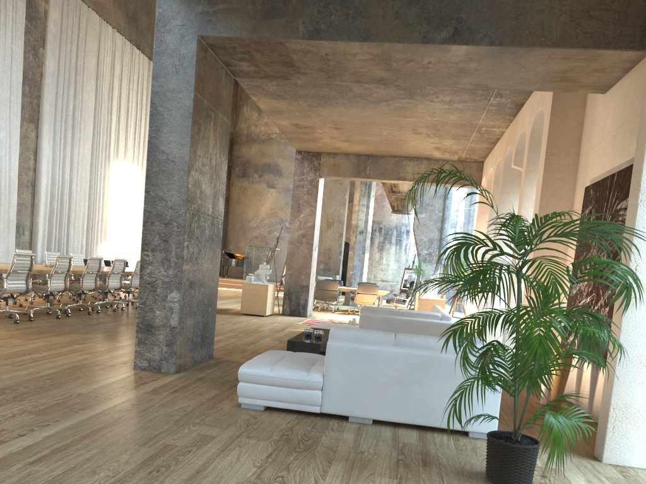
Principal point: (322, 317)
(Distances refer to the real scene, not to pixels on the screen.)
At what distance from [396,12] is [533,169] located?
350 cm

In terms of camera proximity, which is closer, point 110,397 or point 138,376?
point 110,397

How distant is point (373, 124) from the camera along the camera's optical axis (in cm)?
1000

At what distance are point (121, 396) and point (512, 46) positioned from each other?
14.7 feet

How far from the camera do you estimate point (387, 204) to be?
25.9 m

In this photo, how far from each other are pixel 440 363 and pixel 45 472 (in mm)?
2717

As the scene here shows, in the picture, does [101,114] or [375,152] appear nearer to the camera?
[375,152]

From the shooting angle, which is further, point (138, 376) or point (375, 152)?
point (375, 152)

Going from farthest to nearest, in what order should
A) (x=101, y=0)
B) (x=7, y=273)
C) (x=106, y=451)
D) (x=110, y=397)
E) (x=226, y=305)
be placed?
(x=101, y=0) > (x=226, y=305) > (x=7, y=273) > (x=110, y=397) > (x=106, y=451)

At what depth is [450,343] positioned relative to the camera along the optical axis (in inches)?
169

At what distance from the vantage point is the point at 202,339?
20.3ft

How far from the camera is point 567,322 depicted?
10.3 feet

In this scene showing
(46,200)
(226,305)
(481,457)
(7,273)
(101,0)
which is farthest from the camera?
(101,0)

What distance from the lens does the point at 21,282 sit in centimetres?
815

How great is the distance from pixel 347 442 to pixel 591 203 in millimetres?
3790

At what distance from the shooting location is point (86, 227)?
18532 millimetres

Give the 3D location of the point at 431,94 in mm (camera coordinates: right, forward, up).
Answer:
(1583, 8113, 3253)

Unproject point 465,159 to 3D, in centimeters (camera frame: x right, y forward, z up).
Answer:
(314, 1220, 346)

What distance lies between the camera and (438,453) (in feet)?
12.3

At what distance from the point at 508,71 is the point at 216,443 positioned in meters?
4.49

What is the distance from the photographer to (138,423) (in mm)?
3829

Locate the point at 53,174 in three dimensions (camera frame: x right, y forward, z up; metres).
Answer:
(-8.02, 16.52, 4.25)

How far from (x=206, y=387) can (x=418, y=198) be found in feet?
49.8
